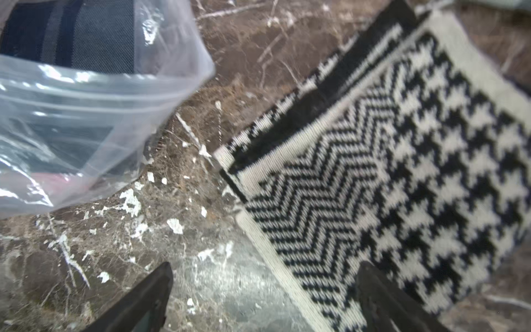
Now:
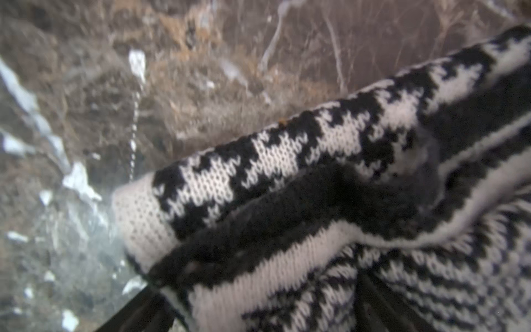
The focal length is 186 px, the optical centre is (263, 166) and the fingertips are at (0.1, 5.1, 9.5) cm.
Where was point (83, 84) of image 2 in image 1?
[203, 117]
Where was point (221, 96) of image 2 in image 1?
[247, 105]
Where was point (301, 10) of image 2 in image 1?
[271, 63]
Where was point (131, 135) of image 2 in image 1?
[218, 129]
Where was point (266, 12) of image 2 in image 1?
[258, 70]
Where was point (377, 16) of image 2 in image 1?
[304, 50]
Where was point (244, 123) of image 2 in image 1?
[258, 111]
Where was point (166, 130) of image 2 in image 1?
[230, 123]
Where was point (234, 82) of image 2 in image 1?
[251, 98]
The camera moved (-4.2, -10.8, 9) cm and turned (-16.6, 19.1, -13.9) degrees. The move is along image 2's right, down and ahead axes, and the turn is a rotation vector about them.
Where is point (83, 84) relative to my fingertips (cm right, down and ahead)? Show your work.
In image 1: (203, 117)
Lens distortion: small
Without the rotation = (203, 117) rotated by (16.6, -19.1, 13.9) degrees = (133, 7)
Shift in y = 7 - 84 = -77 px
Pixels from centre = 7 - 166 = -159 px
Depth = (focal length · move down - pixels from centre · move ahead) / shift = (186 · (-10.8) - (-159) · 9) / (-77) = (-2008.8 - (-1431)) / (-77) = -577.8 / (-77) = 7.5 cm
Right of the camera ≈ -7.3 cm
Down from the camera ≈ -3.1 cm
Offset = (right, down, depth) - fingertips = (-7.3, -3.1, 7.5) - (0.1, 5.1, 9.5) = (-7.4, -8.2, -2.0) cm
Between the fingers? no
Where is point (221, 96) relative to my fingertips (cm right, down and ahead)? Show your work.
In image 1: (247, 105)
Lens distortion: small, but non-square pixels can throw off triangulation
Depth by eye ≈ 9.0 cm
Right of the camera ≈ -2.0 cm
Down from the camera ≈ -3.2 cm
Offset = (right, down, depth) - fingertips = (-2.0, -3.2, 9.0) - (0.1, 5.1, 9.5) = (-2.1, -8.3, -0.5) cm
Between the fingers? no
